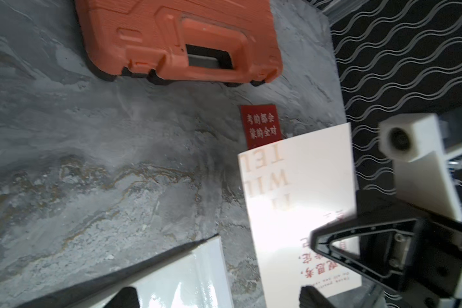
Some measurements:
Prompt: Moving the orange plastic case @ (140, 29) horizontally to reach the white page @ (295, 172): right or left?
a: left
b: right
Response: b

Prompt: up or down in the image to move the gripper away from the orange plastic case @ (140, 29)?
a: down
b: up
Response: a

Prompt: To increase the distance from the white page @ (295, 172), which vertical direction in the image should the gripper take?
a: up
b: down
Response: b

